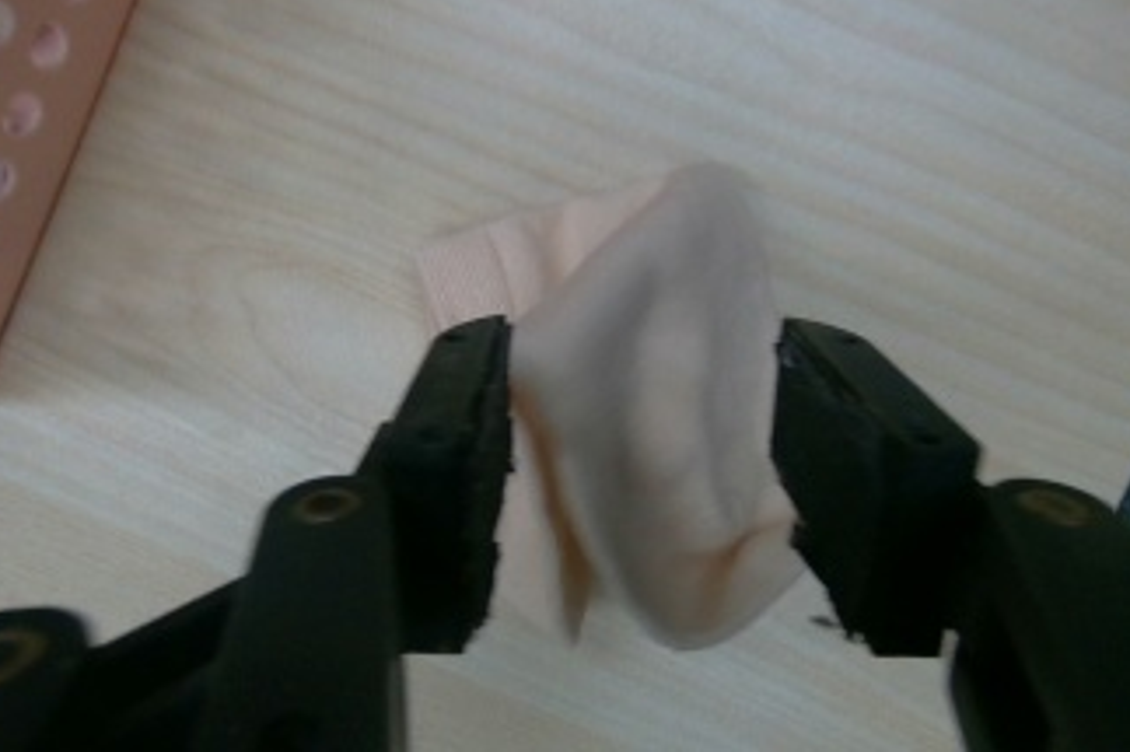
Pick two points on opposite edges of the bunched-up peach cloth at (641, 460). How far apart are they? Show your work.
Real span ~ 10.7 cm
Opposite edges: (577, 196), (687, 648)
Span in the image = sqrt((687 - 577)**2 + (648 - 196)**2) = 465 px
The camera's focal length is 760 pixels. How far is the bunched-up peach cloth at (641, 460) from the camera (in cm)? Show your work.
Depth = focal length * real span / span in the image = 760 * 10.7 / 465 = 17.5 cm
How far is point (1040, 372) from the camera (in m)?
0.183
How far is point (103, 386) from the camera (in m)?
0.185
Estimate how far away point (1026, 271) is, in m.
0.181
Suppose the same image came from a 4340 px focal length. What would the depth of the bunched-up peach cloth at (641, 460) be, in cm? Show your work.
Depth = focal length * real span / span in the image = 4340 * 10.7 / 465 = 99.9 cm
